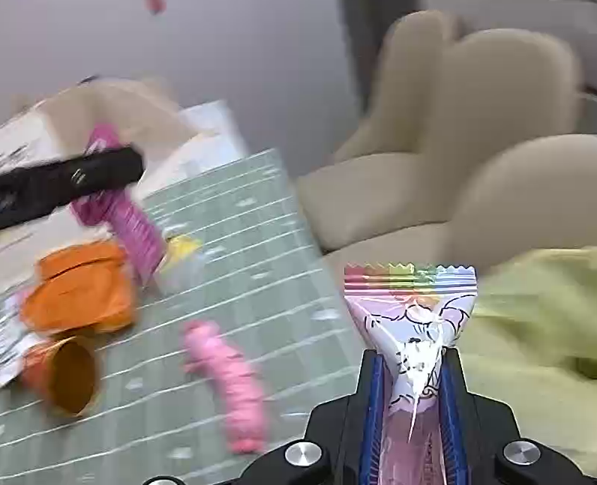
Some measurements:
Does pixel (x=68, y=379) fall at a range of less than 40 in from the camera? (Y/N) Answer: Y
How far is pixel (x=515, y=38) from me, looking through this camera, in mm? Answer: 754 mm
